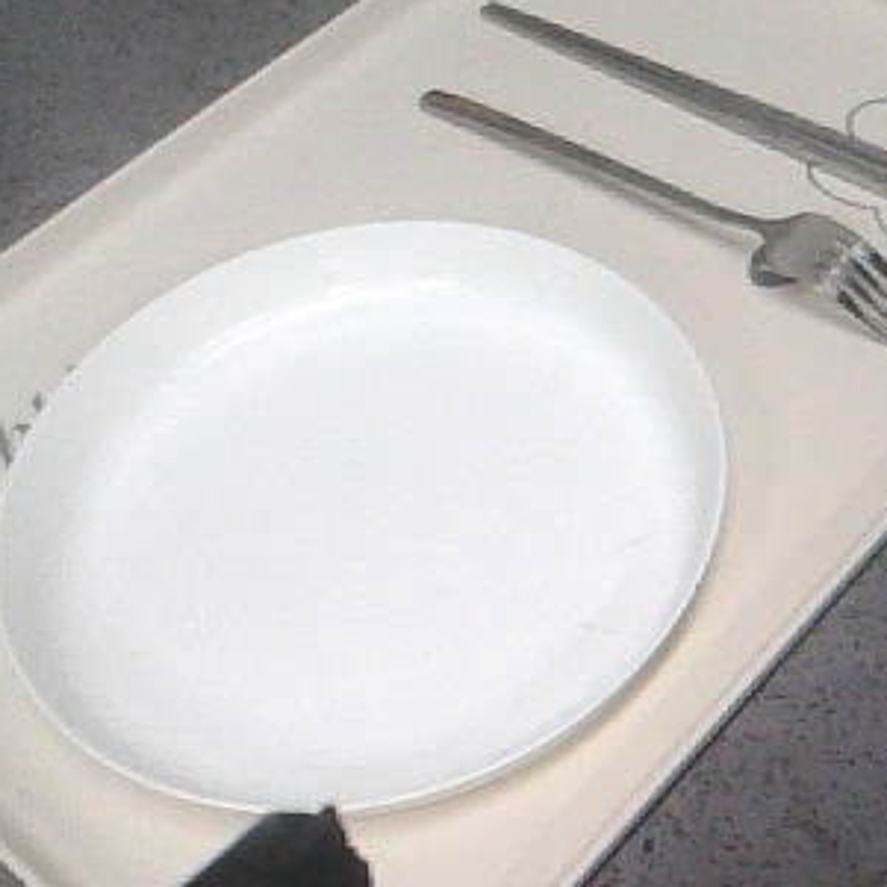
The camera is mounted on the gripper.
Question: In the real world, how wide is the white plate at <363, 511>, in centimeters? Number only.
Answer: 18.1

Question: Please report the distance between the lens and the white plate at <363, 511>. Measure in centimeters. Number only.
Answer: 38.0

